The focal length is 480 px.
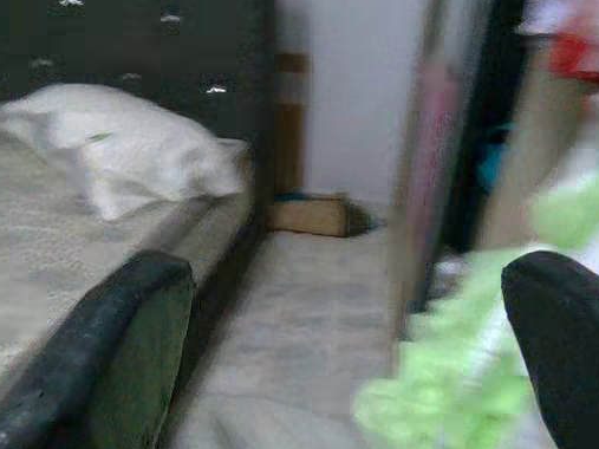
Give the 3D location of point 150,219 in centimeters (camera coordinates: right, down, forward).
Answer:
(-29.8, -1.0, 97.4)

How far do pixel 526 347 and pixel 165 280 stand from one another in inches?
2.75

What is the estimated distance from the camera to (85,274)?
0.844 metres

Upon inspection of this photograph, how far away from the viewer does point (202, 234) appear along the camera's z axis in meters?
1.009

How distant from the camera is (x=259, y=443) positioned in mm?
926

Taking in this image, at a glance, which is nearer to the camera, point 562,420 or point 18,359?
point 562,420

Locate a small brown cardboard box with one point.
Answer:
[310,213]

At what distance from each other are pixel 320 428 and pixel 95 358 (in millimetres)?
989

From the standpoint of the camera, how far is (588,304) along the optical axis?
0.075m

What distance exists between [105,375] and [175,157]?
3.334 feet

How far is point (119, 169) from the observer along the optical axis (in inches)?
39.34

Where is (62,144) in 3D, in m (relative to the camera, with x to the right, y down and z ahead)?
(-0.570, -0.191, 1.175)

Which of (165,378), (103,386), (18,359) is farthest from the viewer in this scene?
(18,359)

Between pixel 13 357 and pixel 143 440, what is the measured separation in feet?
2.200

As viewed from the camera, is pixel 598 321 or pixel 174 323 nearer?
pixel 598 321

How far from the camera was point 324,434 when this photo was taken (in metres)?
0.955

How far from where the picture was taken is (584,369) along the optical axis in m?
0.074

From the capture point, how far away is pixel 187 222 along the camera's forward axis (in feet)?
3.295
